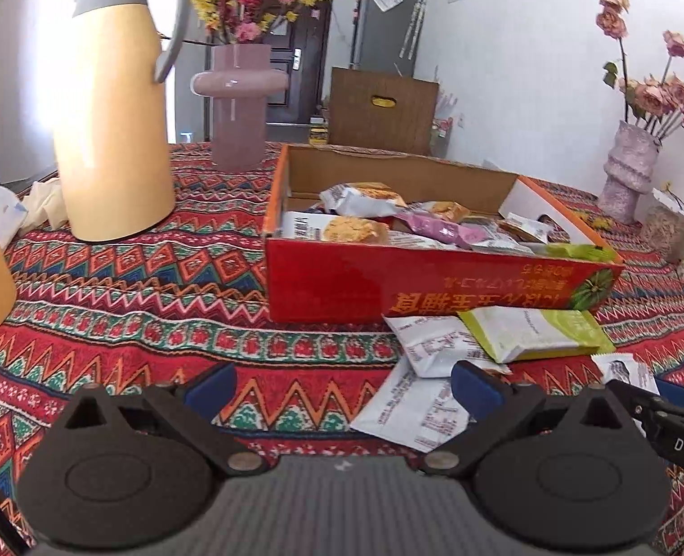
In the comparison between the point at (292, 293) and the point at (410, 83), the closer to the camera is the point at (292, 293).
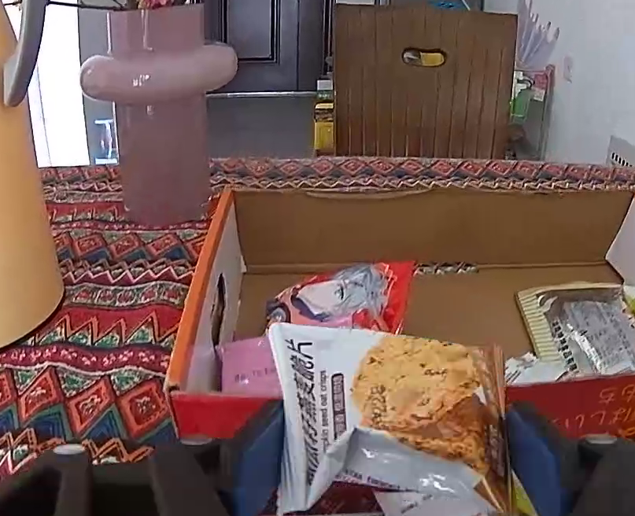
In the comparison between the point at (19, 316) and the point at (538, 383), the closer to the camera is the point at (538, 383).
